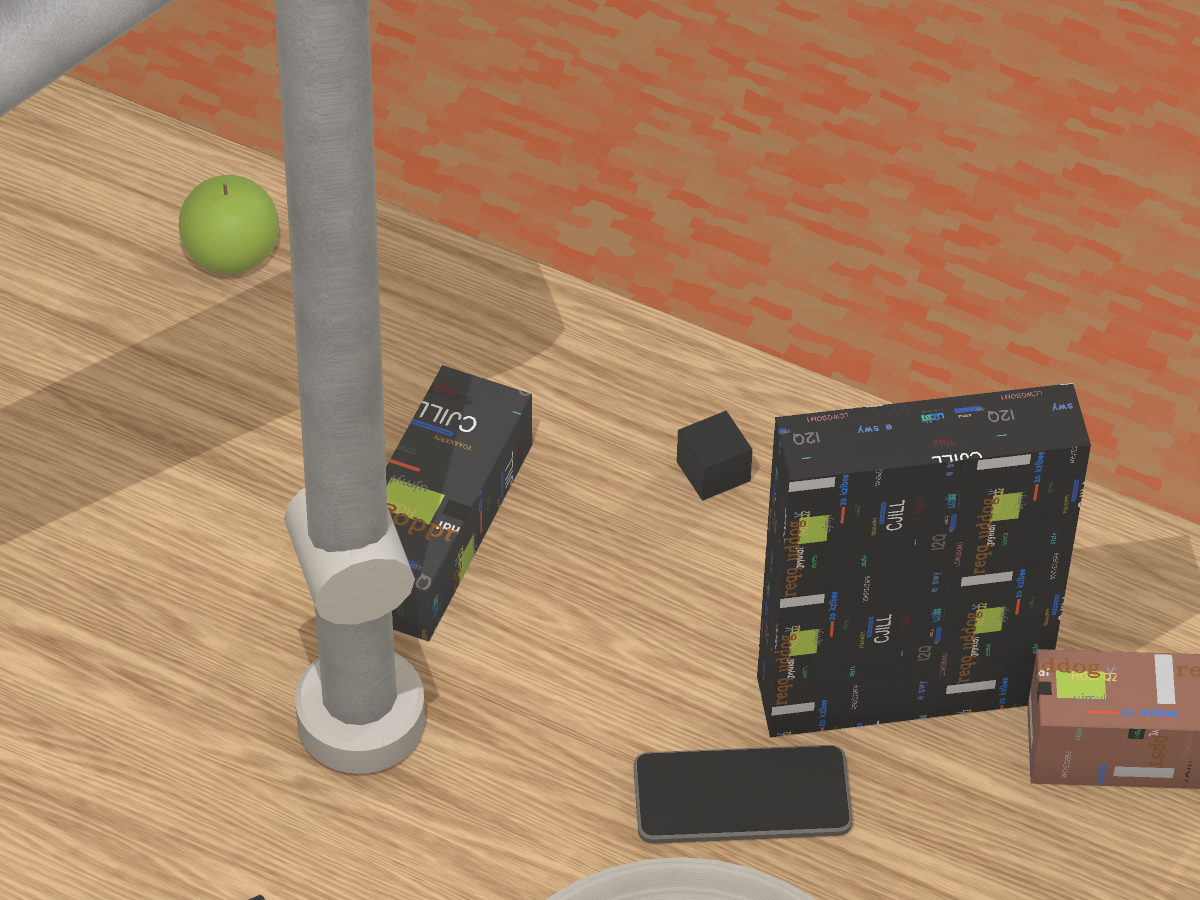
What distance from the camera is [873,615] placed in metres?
2.532

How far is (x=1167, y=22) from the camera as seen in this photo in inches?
160.00

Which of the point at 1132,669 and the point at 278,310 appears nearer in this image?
the point at 1132,669

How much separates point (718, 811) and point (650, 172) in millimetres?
1444

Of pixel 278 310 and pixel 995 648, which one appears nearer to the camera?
pixel 995 648

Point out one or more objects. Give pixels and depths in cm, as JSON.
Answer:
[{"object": "phone", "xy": [742, 794], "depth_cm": 259.0}]

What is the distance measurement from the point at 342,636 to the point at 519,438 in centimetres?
28.1

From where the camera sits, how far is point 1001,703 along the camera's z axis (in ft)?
8.651

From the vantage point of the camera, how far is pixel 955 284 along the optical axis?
3845 mm

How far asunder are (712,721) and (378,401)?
0.415 metres

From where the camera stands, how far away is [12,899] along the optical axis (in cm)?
254.6

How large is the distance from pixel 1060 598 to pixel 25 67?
2.782 feet

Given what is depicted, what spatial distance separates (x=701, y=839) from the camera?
257.3 cm

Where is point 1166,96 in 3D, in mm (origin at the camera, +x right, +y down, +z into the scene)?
(576, -359, 4000)

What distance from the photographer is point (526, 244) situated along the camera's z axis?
3.872 m

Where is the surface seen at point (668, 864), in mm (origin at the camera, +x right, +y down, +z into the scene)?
(44, 268, 2547)

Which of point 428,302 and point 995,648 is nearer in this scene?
point 995,648

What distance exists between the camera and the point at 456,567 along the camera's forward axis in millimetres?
2681
